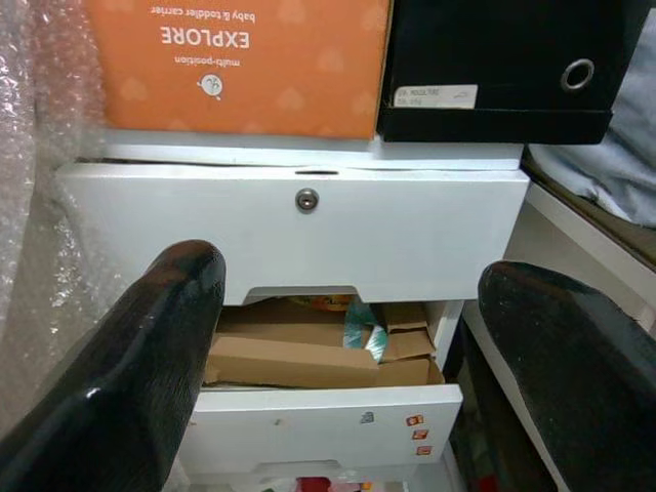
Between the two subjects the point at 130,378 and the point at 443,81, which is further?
the point at 443,81

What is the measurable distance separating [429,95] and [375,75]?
0.047m

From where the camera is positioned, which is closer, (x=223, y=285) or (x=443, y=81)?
(x=223, y=285)

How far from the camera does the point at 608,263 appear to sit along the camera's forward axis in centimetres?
34.5

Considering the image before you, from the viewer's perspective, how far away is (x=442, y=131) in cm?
35.6

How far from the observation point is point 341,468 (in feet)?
2.028

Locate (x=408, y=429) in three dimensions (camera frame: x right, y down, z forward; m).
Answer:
(0.102, 0.245, 0.552)

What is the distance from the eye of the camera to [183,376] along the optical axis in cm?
7.6

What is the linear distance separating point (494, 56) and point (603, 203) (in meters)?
0.213

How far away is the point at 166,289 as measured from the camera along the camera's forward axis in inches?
2.81

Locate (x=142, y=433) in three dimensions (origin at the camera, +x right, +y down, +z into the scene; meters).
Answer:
(-0.028, 0.028, 0.061)

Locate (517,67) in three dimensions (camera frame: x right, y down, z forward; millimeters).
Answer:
(146, -140, 328)

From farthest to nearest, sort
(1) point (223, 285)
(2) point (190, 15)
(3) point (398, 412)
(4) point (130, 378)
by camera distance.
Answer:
(3) point (398, 412) > (2) point (190, 15) > (1) point (223, 285) > (4) point (130, 378)

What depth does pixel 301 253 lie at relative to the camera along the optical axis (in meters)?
0.407

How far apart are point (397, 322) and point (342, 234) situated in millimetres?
225

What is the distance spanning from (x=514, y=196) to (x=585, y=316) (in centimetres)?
35.5

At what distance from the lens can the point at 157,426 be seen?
0.214 ft

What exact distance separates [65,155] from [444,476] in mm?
679

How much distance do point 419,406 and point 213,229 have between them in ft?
1.114

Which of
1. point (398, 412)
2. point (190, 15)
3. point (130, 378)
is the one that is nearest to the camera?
point (130, 378)

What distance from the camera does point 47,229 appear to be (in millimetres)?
316

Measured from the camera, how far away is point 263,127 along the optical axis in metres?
0.356

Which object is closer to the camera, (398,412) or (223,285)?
(223,285)
